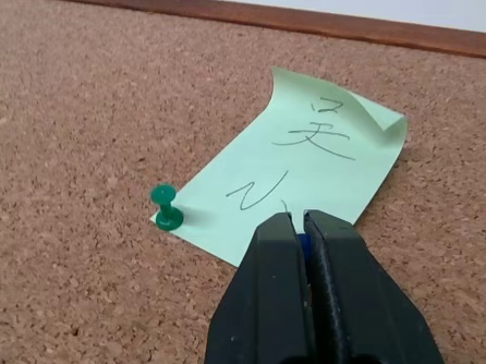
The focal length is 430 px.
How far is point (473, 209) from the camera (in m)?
0.115
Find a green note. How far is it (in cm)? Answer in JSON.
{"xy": [294, 173], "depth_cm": 12.8}
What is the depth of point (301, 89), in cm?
15.3
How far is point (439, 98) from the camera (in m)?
0.151
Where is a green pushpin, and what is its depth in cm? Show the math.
Position in the image: (168, 206)
Edge pixels: (163, 184), (171, 230)
Apparent size = √((171 - 163)² + (230 - 184)²) = 47 px
True size ≈ 1.3 cm
Depth = focal length × true size / apparent size = 430 × 1.3 / 47 = 11.9 cm
